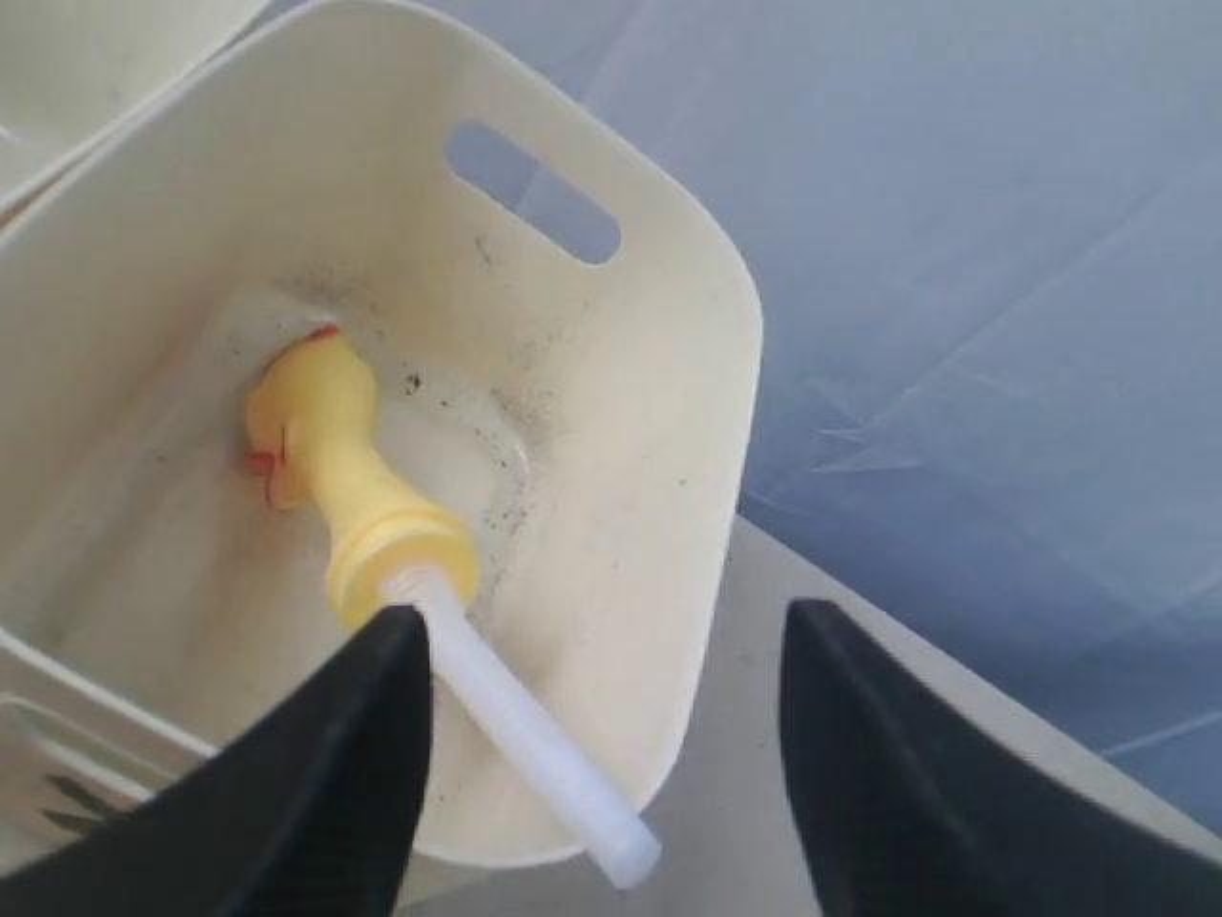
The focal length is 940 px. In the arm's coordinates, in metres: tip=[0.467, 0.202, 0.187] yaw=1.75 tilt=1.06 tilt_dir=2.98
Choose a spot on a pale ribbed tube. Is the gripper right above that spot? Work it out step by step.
Pale ribbed tube: at (583, 797)
Where the gripper would land: (201, 895)
Gap right in the image ≈ 0.041 m
Gap up in the image ≈ 0.005 m
Image right, in the arm's axes = (cos(yaw), sin(yaw)) = (cos(1.75), sin(1.75)) = (-0.178, 0.984)
Image up, in the arm's axes = (-sin(yaw), cos(yaw)) = (-0.984, -0.178)
Move = gap right · image right + gap up · image up = 0.041 · (-0.178, 0.984) + 0.005 · (-0.984, -0.178) = (-0.012, 0.039) m
Goal = tip + move = (0.467, 0.202) + (-0.012, 0.039) = (0.455, 0.241) m
Distance to move = √((-0.012)² + 0.039²) = 0.041 m
Lined up (within 0.02 m)? 0.041 ≥ 0.02, so no
